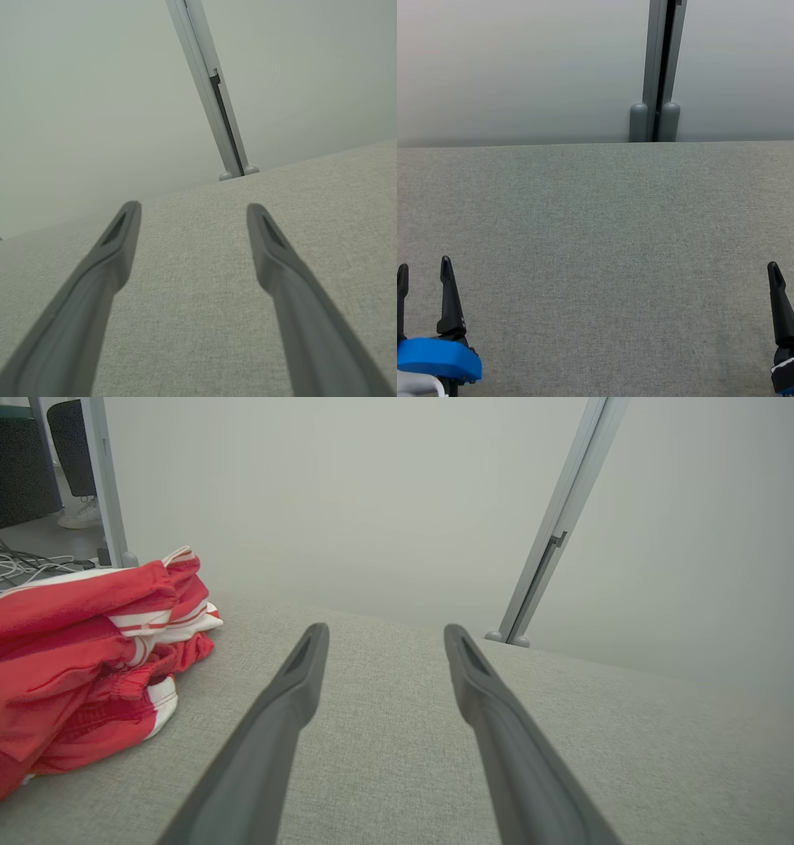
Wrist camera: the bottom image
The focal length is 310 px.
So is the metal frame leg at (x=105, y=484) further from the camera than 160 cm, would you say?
No
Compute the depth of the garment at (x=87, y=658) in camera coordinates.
Around 18.0 cm.
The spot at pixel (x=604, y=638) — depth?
Maybe 71.5 cm.
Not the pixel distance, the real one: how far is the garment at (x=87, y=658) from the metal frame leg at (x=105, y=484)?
Roughly 77.6 cm.
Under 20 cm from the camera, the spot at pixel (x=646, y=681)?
No
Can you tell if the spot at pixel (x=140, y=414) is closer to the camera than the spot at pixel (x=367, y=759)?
No
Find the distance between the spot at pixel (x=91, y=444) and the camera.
Looks like 64.6 cm.
